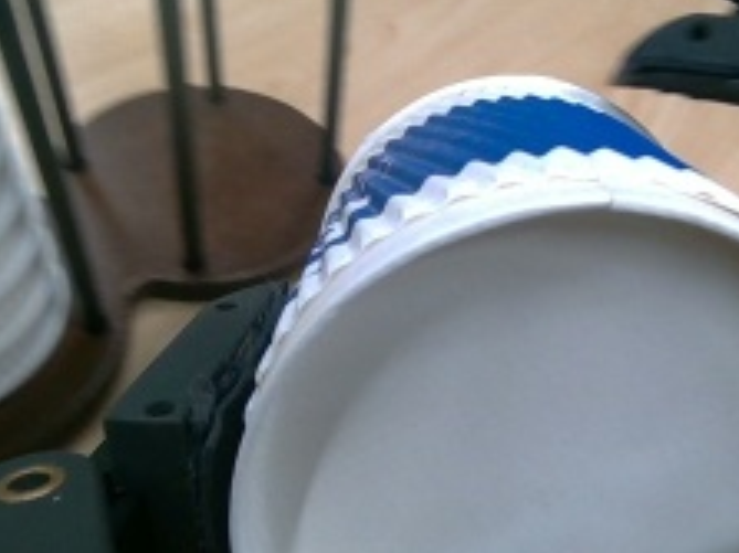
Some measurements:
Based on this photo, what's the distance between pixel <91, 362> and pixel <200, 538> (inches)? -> 6 inches
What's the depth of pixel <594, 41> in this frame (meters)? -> 0.40 meters
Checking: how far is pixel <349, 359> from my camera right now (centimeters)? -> 7 centimeters
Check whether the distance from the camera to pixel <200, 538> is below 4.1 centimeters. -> No
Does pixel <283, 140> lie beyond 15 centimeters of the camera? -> Yes
